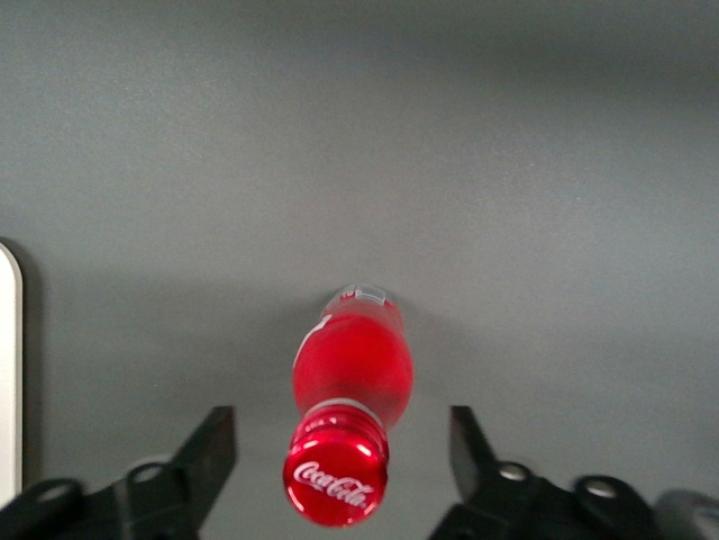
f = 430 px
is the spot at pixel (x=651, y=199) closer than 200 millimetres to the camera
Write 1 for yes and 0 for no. 0
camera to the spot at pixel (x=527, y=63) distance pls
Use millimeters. Roughly 261 millimetres
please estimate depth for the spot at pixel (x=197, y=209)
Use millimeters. Roughly 271 millimetres
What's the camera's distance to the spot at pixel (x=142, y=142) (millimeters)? Roughly 267 millimetres
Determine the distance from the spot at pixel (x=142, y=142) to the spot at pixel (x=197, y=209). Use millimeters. Roughly 53 millimetres
